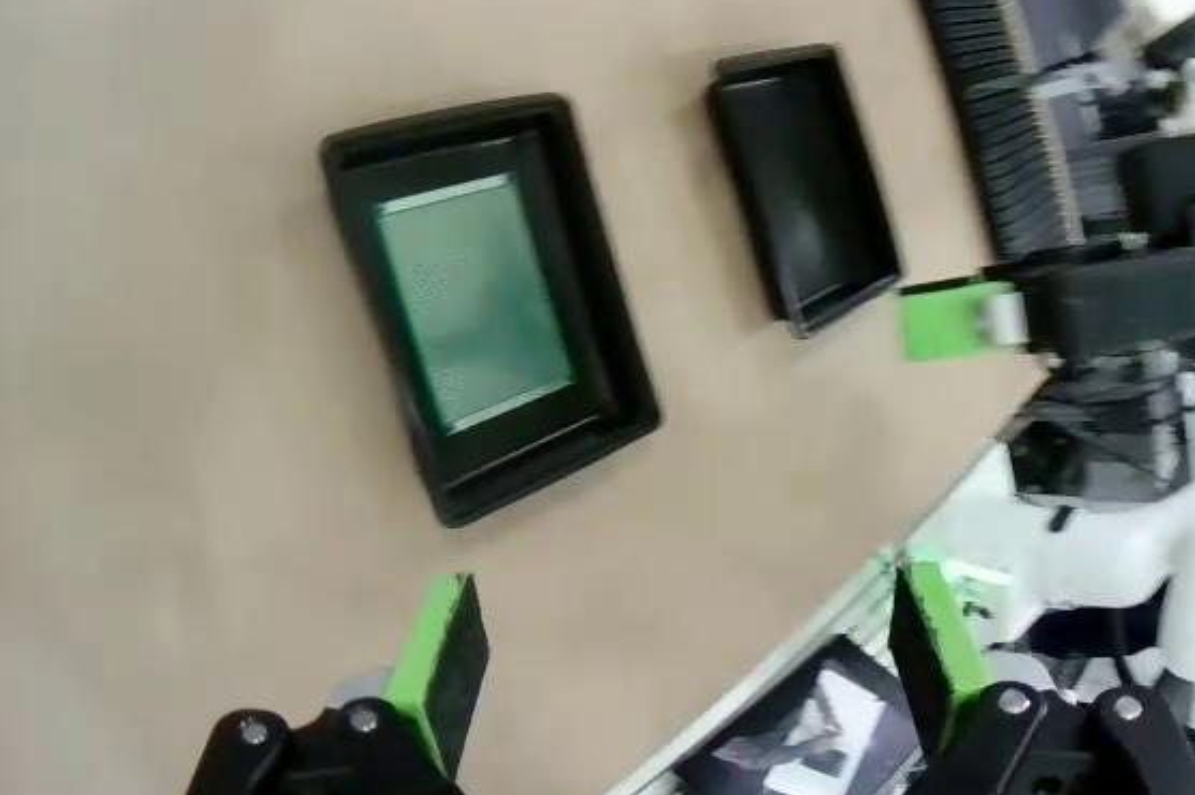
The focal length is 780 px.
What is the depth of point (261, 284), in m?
0.32
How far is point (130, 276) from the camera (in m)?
0.28
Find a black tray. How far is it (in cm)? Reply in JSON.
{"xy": [785, 119], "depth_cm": 54.5}
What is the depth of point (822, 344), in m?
0.56
